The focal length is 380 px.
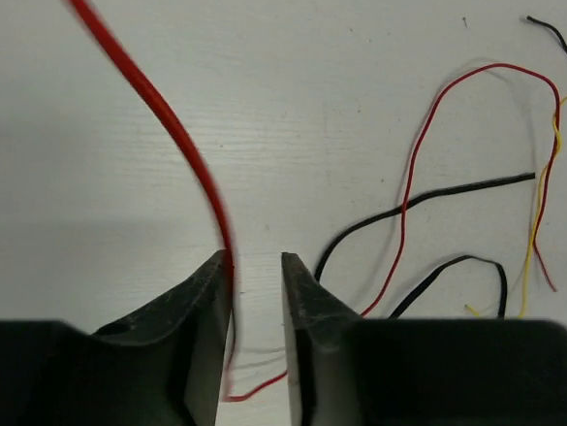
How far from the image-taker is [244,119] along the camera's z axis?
0.884ft

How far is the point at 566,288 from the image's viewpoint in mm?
495

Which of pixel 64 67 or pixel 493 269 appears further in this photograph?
pixel 493 269

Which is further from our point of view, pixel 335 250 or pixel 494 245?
pixel 494 245

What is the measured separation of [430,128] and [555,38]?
20.3 cm

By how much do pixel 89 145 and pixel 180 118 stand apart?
59 mm

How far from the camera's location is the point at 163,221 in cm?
25.3

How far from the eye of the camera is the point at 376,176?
1.083 ft

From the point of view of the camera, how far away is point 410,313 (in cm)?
37.1

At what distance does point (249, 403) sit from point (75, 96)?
0.26 meters

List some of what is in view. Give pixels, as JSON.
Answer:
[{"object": "blurred red cable", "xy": [161, 108]}]

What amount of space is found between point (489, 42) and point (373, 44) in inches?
5.61

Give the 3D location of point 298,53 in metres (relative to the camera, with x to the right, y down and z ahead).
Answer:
(0.011, -0.117, 0.281)

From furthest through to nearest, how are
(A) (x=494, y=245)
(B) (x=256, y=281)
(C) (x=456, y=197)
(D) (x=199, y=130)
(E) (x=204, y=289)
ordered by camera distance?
(A) (x=494, y=245) → (C) (x=456, y=197) → (B) (x=256, y=281) → (D) (x=199, y=130) → (E) (x=204, y=289)

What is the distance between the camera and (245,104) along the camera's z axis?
10.55 inches

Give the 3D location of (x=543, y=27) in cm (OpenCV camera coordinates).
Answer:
(27.0, -19.3, 40.5)

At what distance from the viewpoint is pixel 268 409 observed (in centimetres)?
31.2

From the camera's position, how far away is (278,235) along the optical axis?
29.4 cm
